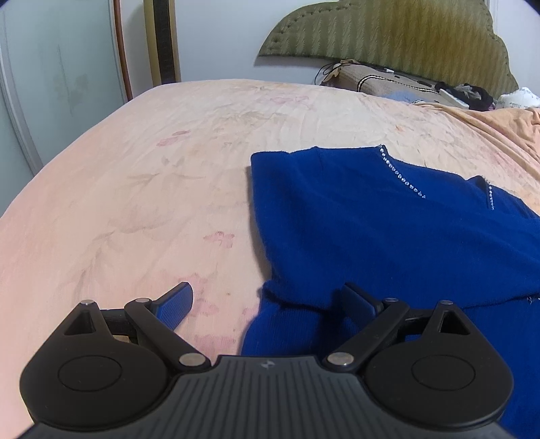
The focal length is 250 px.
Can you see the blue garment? Yes
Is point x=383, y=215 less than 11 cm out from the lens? No
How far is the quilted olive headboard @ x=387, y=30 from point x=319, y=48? 40.5 cm
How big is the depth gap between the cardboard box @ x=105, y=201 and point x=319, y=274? No cardboard box in this image
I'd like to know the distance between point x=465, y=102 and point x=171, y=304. 125.6 cm
